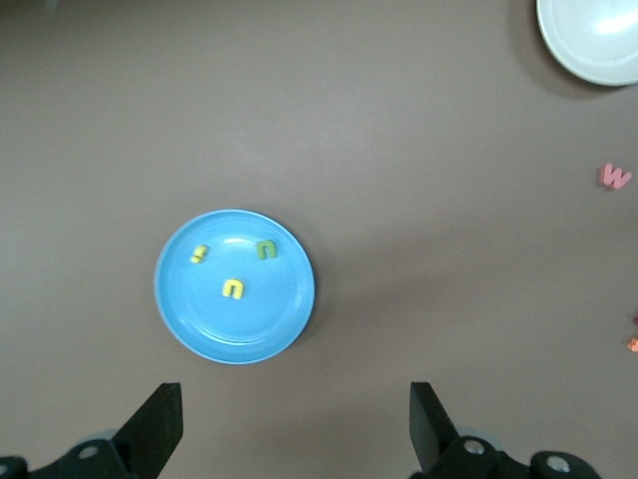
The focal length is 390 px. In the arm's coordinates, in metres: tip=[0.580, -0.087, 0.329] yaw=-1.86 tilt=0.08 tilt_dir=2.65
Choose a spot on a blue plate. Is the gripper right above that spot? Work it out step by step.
Blue plate: at (235, 279)
Going straight down, the gripper lands at: (318, 249)
Gap right in the picture ≈ -0.106 m
Gap up in the picture ≈ -0.036 m
Picture right, in the arm's axes = (cos(yaw), sin(yaw)) = (cos(-1.86), sin(-1.86)) = (-0.285, -0.958)
Picture up, in the arm's axes = (-sin(yaw), cos(yaw)) = (0.958, -0.285)
Move = gap right × picture right + gap up × picture up = -0.106 × (-0.285, -0.958) + (-0.036) × (0.958, -0.285) = (-0.004, 0.112) m
New position = tip + move = (0.580, -0.087) + (-0.004, 0.112) = (0.576, 0.025) m
Distance to move = √((-0.004)² + 0.112²) = 0.112 m
Lined up (within 0.02 m)? 0.112 ≥ 0.02, so no
